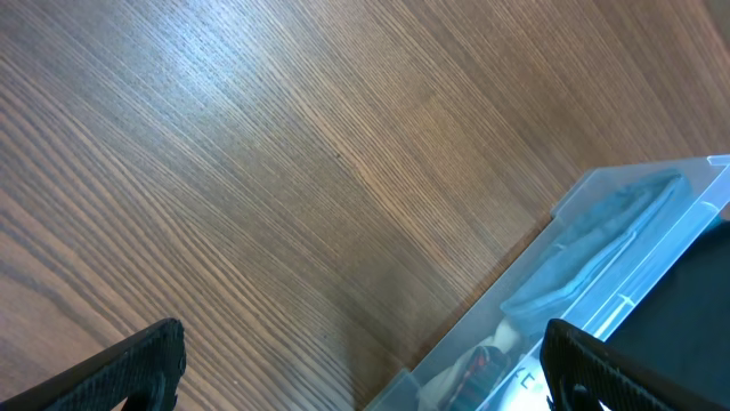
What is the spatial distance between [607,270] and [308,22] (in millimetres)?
282

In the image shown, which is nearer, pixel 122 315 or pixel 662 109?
pixel 122 315

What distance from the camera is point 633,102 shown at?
370 millimetres

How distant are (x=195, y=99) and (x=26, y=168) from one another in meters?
0.124

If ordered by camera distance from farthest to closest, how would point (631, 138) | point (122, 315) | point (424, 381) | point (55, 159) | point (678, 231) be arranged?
point (631, 138) → point (424, 381) → point (122, 315) → point (55, 159) → point (678, 231)

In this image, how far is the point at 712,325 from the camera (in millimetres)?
258

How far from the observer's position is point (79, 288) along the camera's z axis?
0.274m

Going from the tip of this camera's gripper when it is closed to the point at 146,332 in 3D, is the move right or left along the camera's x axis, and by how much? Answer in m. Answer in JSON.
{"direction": "left", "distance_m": 0.048}

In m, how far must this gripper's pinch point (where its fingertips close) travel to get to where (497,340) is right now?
0.226

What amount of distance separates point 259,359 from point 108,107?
226mm

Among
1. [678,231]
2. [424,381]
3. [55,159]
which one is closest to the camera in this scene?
[678,231]

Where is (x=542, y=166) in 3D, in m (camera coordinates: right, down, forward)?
(0.168, -0.038, 0.353)

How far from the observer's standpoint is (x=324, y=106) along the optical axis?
30.1cm

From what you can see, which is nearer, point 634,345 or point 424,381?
point 634,345

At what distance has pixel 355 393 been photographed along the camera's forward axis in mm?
333

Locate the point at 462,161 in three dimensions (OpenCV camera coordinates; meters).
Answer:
(0.086, -0.040, 0.333)

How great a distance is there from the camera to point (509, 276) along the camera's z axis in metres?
0.336

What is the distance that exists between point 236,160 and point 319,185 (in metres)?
0.068

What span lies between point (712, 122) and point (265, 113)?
18.28 inches

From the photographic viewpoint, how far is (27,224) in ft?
0.859

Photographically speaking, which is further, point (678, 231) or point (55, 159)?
point (55, 159)

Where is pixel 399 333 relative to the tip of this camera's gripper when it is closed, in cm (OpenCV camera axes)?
(3.1, 8.2, 24.2)

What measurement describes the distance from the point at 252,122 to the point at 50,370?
241 mm

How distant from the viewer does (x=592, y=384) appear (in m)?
0.075

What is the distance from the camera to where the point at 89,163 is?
0.267 metres

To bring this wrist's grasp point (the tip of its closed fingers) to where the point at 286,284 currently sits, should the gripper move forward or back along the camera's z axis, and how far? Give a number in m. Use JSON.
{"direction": "forward", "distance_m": 0.214}

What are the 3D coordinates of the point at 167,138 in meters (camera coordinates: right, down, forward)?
(-0.150, -0.051, 0.277)
